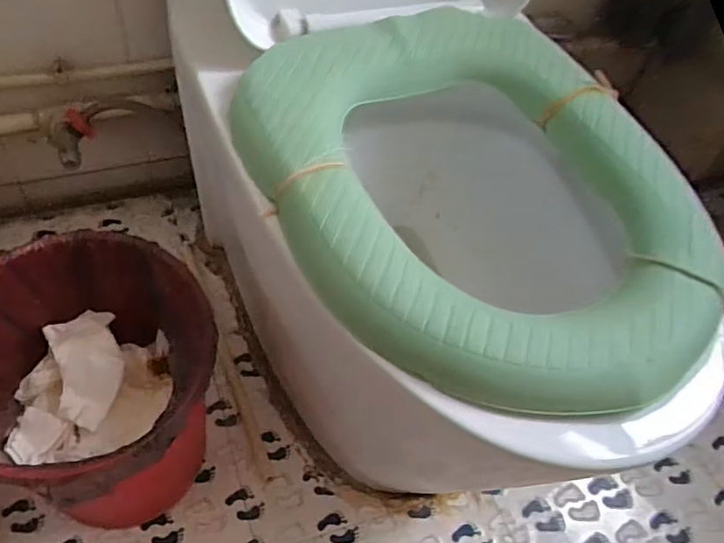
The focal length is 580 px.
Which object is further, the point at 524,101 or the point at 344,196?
the point at 524,101

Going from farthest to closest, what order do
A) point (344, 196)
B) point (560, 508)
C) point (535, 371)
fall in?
point (560, 508) > point (344, 196) > point (535, 371)

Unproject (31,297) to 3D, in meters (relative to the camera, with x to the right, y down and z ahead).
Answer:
(-0.338, 0.027, 0.564)

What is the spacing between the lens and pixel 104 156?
2.947 ft

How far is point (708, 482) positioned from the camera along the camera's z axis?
0.769 metres

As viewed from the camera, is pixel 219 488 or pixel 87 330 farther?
pixel 219 488

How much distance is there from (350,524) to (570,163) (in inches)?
18.32

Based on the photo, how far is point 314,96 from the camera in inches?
19.56

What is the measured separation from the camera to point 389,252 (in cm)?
41.1

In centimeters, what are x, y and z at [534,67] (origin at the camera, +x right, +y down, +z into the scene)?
(16.3, -19.5, 57.4)

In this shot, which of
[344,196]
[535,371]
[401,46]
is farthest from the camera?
[401,46]

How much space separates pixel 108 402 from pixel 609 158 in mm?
523

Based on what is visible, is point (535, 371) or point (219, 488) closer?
point (535, 371)

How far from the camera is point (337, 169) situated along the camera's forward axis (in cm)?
45.4

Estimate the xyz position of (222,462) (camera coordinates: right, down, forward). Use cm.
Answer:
(-17.4, 23.8, 70.7)

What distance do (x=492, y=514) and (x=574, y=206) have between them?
15.33 inches

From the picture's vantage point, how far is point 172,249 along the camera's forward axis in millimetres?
881

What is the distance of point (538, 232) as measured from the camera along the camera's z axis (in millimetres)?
575

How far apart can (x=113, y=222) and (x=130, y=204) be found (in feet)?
0.141

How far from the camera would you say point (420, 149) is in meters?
0.679

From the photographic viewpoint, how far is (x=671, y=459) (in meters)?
0.771

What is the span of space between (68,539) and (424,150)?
0.596m

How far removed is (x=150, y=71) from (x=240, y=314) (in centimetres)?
35.4
